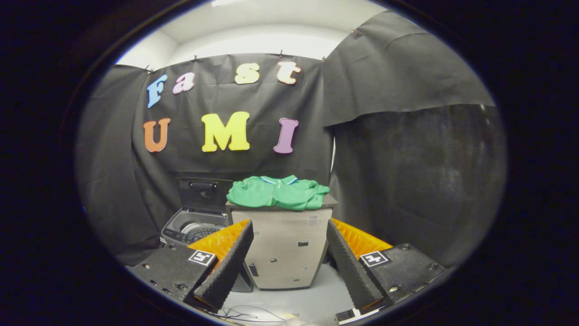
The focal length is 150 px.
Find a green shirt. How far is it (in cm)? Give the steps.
Pixel: (278, 192)
Edge pixels: (229, 188), (325, 195)
Span in the image = sqrt((325 - 229)**2 + (195 - 188)**2) = 96 px
True span ~ 34.2 cm
Distance from the camera = focal length * true span / span in the image = 150 * 34.2 / 96 = 53.4 cm
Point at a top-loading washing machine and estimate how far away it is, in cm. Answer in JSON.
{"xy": [192, 229], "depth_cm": 55.2}
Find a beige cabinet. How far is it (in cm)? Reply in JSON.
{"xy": [285, 246], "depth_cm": 49.7}
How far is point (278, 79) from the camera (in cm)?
93.8
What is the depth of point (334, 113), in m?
0.879
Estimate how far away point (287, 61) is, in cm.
91.9
